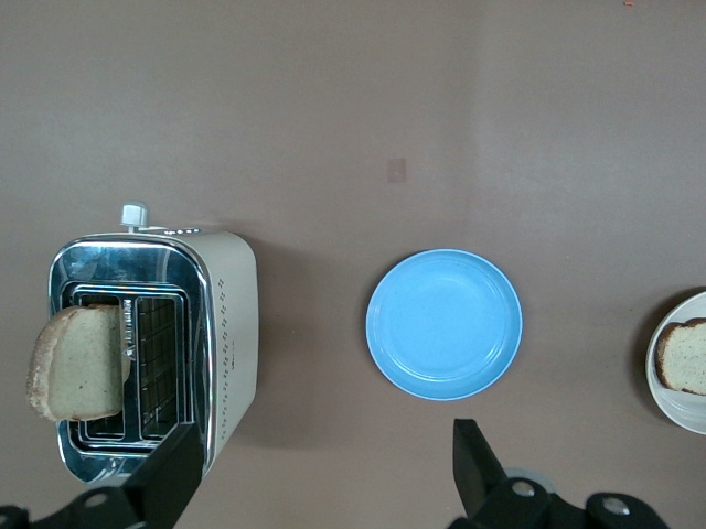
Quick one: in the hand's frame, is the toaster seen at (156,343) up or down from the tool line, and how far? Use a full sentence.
The gripper's vertical error to the toaster seen at (156,343), expressed in its own frame, is 3.0 cm down.

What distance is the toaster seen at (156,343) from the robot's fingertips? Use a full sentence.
The gap from the gripper tips to the toaster seen at (156,343) is around 30.5 cm.

